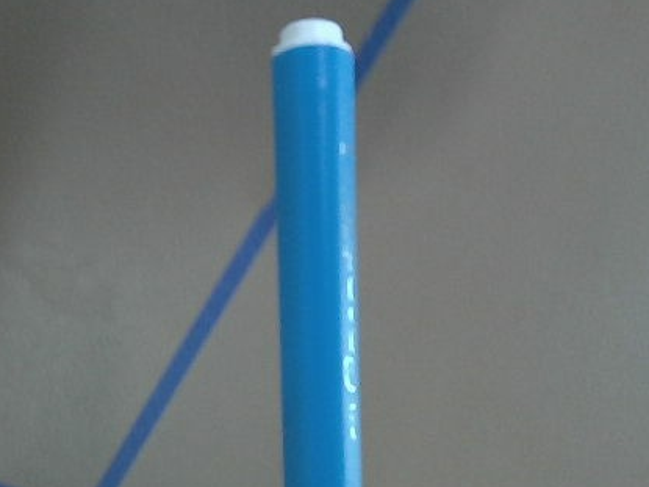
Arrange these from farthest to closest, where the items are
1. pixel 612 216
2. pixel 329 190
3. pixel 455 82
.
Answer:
pixel 612 216
pixel 455 82
pixel 329 190

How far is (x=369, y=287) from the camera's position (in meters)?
0.38

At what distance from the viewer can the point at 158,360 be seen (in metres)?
0.36

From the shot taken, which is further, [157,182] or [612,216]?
[612,216]

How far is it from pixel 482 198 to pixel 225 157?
134 mm

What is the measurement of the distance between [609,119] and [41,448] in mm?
337

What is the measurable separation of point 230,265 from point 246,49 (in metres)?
0.10

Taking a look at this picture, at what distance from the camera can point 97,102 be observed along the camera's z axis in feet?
1.07

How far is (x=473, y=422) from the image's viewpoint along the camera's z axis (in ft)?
1.33

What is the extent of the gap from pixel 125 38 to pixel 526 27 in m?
0.19

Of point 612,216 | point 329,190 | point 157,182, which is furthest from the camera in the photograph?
point 612,216

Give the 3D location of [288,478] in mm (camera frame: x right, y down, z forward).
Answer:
(-7, 44, 132)

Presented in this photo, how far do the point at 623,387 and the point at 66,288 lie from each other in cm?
31.3

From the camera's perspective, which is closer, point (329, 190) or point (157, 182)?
point (329, 190)

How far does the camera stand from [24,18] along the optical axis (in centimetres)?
31.4

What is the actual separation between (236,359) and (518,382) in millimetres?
159

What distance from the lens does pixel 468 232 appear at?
0.38 meters

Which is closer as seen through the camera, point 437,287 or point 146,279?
point 146,279

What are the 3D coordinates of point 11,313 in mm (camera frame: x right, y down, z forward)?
(-151, 34, 336)

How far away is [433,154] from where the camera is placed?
14.61 inches

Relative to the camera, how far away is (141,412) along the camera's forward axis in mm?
360

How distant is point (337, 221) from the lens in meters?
0.13

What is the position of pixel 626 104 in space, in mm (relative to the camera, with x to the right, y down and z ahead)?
(154, -71, 392)
